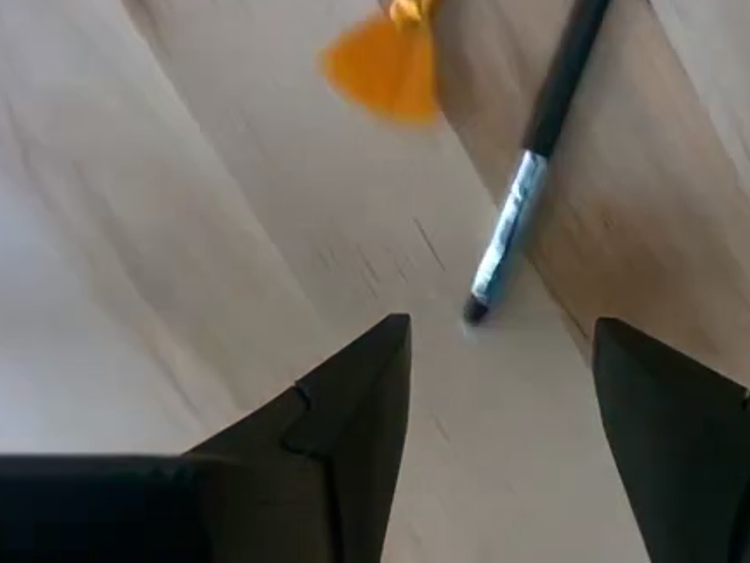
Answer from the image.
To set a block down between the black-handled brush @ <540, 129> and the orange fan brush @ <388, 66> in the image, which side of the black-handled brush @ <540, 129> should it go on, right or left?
Left

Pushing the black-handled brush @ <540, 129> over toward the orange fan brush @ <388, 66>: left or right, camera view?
Left

